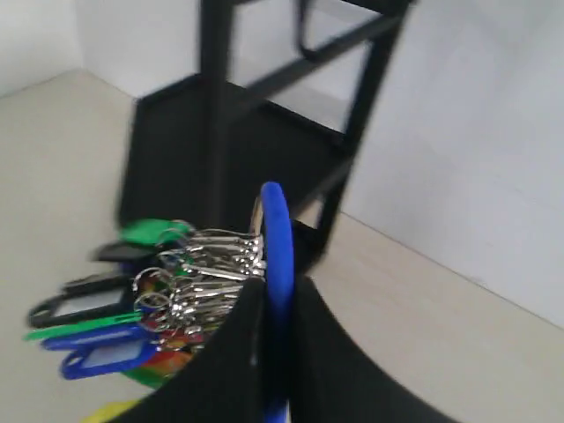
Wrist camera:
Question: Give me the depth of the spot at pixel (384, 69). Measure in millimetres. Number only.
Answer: 367

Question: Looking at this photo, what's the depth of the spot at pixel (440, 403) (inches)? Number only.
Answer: 17.2

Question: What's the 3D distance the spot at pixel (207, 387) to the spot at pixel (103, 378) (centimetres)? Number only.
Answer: 43.1

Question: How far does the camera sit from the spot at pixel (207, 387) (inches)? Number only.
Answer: 2.6

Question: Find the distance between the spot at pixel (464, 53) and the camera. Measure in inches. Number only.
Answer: 16.3

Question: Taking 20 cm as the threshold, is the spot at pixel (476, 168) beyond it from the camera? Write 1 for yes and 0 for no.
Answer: 1

